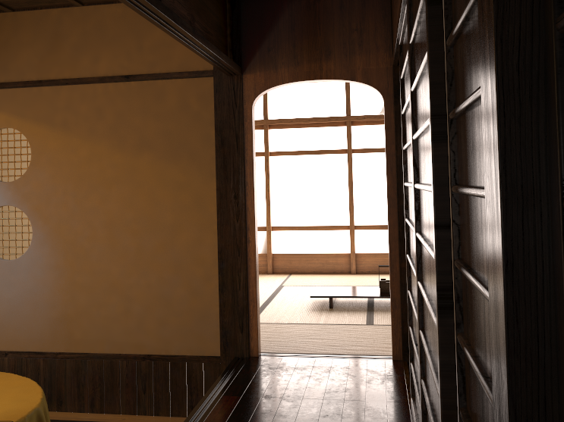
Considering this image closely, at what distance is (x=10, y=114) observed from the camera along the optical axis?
500 cm

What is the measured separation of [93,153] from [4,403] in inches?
89.3

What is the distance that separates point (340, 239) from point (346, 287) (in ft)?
19.6

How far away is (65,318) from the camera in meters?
5.01

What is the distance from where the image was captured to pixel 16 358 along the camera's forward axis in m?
5.07

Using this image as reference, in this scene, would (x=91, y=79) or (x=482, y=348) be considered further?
(x=91, y=79)

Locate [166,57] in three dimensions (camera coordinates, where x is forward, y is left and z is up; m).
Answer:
(4.82, 0.84, 1.12)

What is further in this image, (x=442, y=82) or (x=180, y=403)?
(x=180, y=403)

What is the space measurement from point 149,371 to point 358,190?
8574 mm

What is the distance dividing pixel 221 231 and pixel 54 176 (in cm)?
135

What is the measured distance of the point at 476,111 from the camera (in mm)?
1426

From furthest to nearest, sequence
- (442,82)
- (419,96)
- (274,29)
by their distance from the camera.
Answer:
(274,29)
(419,96)
(442,82)

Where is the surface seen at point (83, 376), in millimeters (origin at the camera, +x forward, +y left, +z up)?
(5005, 1472, -1227)

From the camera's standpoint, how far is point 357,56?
15.2 ft

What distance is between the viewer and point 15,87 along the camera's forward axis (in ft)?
16.3

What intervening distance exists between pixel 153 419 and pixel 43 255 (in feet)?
4.75

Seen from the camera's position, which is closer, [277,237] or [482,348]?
[482,348]

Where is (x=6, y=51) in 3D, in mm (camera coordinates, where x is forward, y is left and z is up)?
(4985, 2115, 1220)

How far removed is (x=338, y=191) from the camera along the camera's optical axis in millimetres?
13027

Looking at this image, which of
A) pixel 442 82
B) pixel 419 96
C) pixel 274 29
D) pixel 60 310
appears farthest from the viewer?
pixel 60 310

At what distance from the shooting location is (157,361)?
492 cm

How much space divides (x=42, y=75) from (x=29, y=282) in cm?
157

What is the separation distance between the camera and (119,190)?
4909 mm
